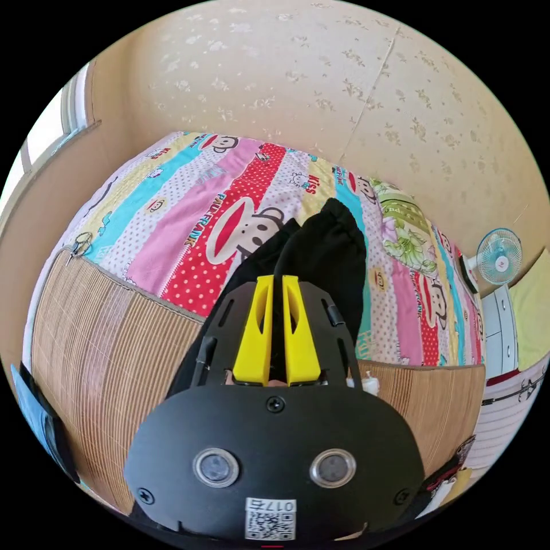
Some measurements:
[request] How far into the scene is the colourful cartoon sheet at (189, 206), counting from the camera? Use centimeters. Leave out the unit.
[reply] 44.3
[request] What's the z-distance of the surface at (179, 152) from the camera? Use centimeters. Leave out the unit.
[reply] 58.7
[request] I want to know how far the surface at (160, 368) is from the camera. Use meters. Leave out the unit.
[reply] 0.252
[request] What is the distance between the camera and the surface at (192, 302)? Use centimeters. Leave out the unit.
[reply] 32.3
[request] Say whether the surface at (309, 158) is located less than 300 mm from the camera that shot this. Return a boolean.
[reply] false
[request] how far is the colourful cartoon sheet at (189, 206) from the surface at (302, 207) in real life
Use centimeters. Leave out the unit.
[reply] 37.5
